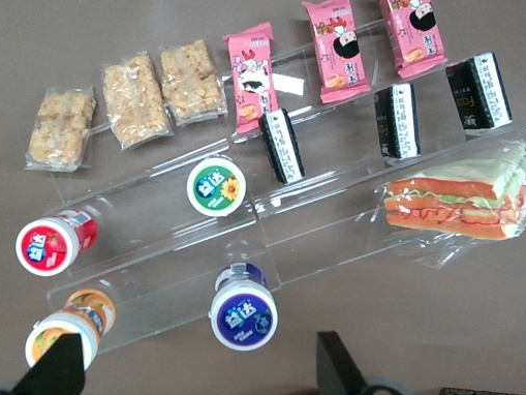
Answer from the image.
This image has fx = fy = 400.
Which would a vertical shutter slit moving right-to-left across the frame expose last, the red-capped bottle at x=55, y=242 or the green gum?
the red-capped bottle
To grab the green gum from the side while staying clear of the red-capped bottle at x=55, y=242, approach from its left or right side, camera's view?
right
